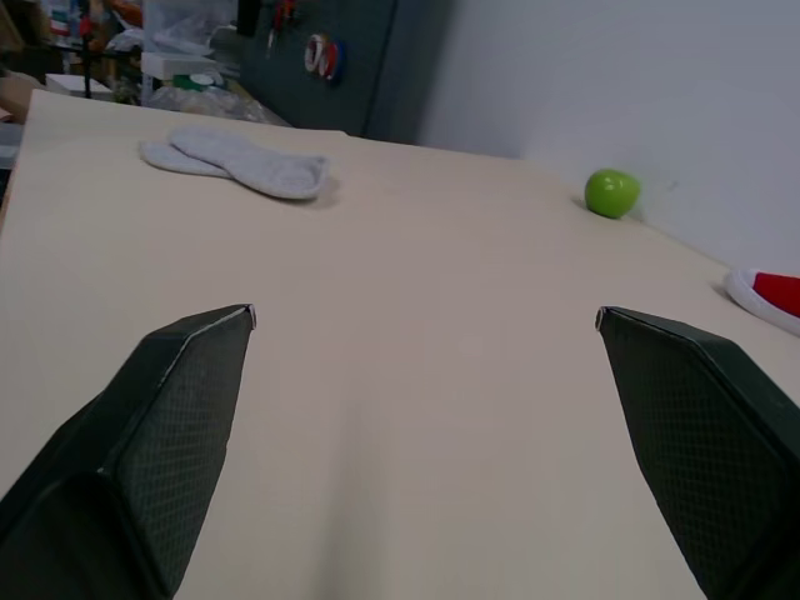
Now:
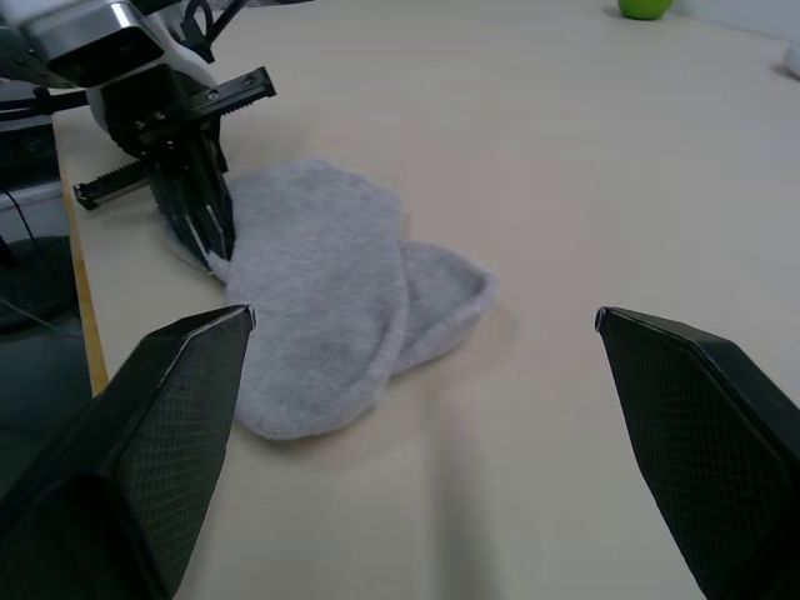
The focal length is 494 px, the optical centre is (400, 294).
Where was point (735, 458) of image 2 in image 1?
on the gripper
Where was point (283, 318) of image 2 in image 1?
hidden
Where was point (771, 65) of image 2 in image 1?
[713, 285]
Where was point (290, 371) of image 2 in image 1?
hidden
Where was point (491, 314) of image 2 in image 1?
[429, 516]
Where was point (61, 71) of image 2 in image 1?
moved
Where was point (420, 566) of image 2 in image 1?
out of view
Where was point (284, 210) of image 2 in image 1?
hidden
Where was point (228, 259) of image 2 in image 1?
hidden
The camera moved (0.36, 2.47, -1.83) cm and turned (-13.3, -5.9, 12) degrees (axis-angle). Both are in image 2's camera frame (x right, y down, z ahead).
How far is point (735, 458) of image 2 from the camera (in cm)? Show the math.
In image 1: it moves with the camera, so can't triangulate
Depth: about 6.2 cm
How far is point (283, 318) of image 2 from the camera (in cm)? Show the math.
In image 1: hidden, so can't triangulate
Depth: about 21.4 cm
